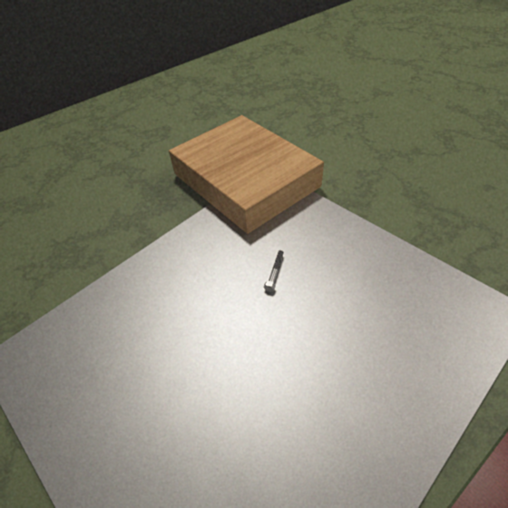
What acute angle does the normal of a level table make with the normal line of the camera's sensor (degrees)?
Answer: About 41°
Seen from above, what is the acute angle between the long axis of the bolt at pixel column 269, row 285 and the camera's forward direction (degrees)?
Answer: About 21°
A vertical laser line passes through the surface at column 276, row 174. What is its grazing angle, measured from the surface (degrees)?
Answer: About 90°
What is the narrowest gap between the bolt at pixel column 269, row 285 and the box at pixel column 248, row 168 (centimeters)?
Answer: About 4.2cm
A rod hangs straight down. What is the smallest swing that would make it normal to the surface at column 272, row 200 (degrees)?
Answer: About 90°
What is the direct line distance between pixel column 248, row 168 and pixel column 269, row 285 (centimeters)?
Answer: About 14.2cm
